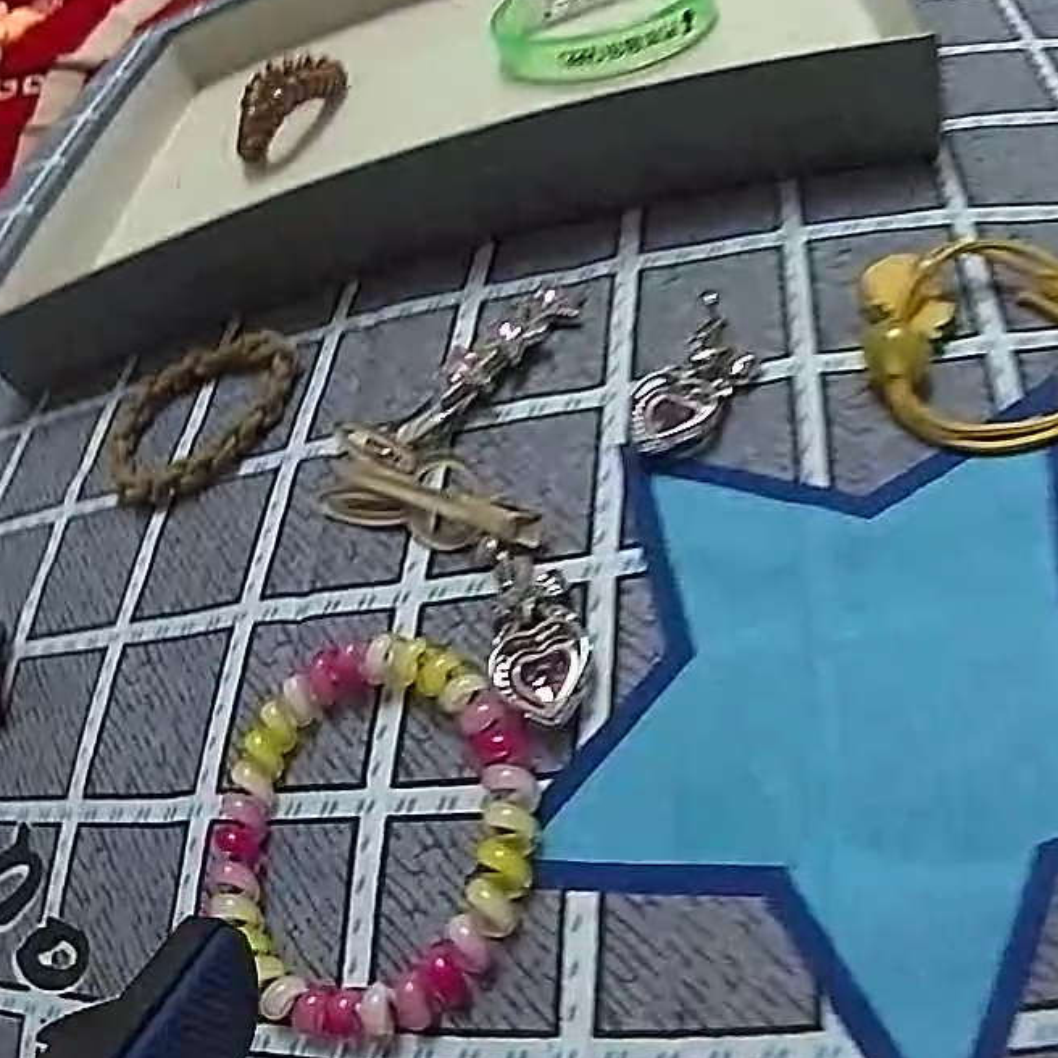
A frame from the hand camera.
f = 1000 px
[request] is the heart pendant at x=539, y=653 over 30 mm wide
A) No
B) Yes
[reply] A) No
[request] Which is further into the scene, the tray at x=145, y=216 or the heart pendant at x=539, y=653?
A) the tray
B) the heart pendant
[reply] A) the tray
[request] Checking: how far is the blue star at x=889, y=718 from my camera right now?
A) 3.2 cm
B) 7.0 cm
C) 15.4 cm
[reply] C) 15.4 cm
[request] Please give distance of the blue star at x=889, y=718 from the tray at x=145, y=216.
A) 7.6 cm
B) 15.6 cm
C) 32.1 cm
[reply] C) 32.1 cm
